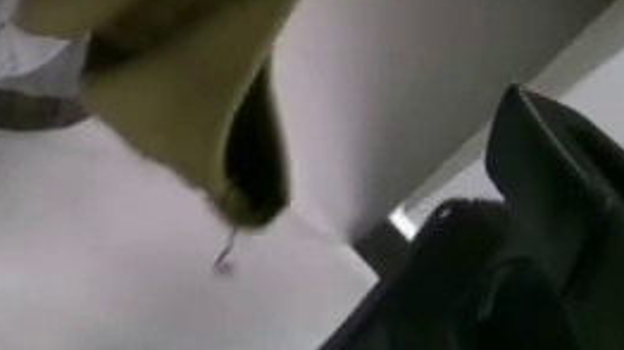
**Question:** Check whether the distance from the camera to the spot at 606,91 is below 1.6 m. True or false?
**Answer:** true

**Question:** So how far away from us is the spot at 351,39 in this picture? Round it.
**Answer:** 1.16 m

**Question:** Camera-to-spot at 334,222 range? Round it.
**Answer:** 1.02 m

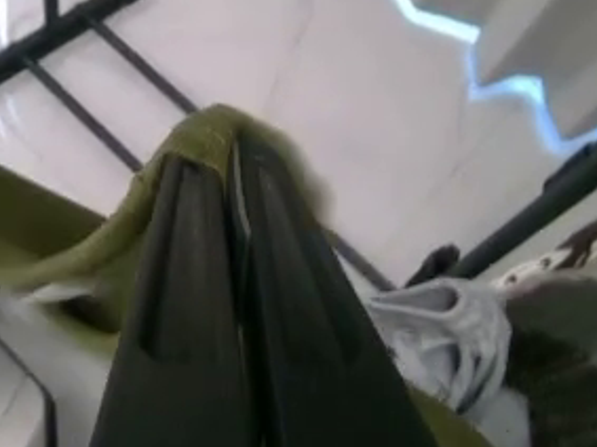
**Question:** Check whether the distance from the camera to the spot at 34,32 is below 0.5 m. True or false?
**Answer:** false

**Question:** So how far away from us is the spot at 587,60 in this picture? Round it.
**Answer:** 1.20 m

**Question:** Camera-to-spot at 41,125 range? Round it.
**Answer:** 1.03 m

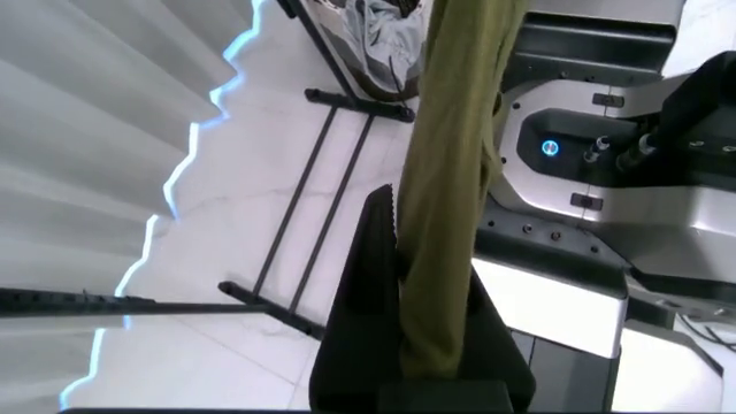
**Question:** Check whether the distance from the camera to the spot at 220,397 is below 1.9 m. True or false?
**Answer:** true

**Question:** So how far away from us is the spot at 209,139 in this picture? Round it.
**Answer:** 1.42 m

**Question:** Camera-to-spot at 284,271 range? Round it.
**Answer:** 1.19 m

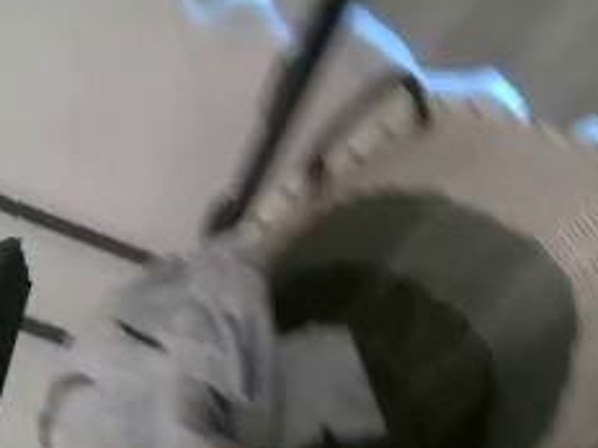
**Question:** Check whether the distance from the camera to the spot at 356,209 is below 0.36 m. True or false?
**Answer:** false

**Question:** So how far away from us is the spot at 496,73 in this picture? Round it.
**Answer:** 1.39 m

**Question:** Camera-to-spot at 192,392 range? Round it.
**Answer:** 0.56 m

